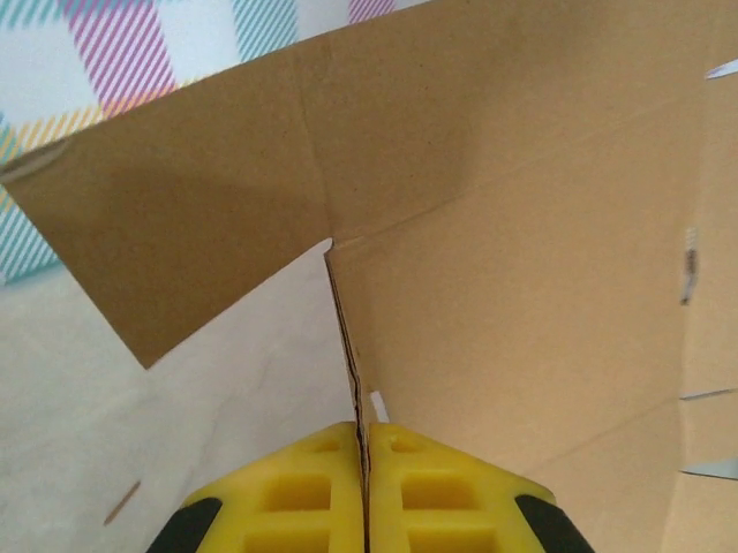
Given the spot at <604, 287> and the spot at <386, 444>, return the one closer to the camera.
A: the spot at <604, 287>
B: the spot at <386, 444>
B: the spot at <386, 444>
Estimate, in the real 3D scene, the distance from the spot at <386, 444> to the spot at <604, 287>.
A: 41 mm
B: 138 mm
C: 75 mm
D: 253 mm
B: 138 mm
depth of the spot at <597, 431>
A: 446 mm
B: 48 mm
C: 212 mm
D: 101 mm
C: 212 mm
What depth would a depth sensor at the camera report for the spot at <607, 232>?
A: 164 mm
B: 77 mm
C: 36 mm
A: 164 mm
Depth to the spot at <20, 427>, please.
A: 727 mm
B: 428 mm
B: 428 mm
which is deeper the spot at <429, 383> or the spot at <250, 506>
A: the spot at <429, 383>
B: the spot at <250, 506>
A: the spot at <429, 383>
